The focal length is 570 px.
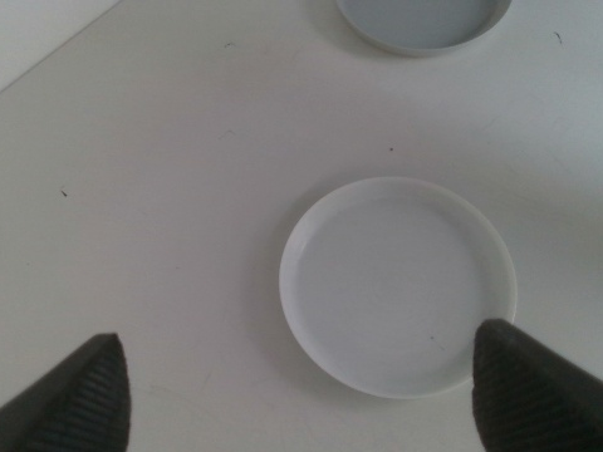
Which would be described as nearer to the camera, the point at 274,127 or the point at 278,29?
the point at 274,127

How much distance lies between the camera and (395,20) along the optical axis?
608mm

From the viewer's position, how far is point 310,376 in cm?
44.8

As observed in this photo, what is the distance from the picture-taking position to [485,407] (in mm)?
113

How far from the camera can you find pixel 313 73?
23.07 inches

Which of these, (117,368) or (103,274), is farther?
(103,274)

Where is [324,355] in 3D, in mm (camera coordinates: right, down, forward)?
(18, 100, 435)

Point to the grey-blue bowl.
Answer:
[425,19]

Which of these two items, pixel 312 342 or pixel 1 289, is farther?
pixel 1 289

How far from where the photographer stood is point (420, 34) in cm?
59.8

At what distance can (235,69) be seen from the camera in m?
0.595

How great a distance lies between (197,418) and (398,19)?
446 mm

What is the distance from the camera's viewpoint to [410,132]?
0.546 meters

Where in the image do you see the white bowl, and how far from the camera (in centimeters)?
(398, 283), 46.4 centimeters

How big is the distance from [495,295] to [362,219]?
0.407 ft

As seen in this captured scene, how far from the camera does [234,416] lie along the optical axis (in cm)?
43.8

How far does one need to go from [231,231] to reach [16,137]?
0.250m

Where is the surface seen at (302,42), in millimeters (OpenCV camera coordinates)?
(1, -195, 606)

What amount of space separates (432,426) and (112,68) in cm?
47.2
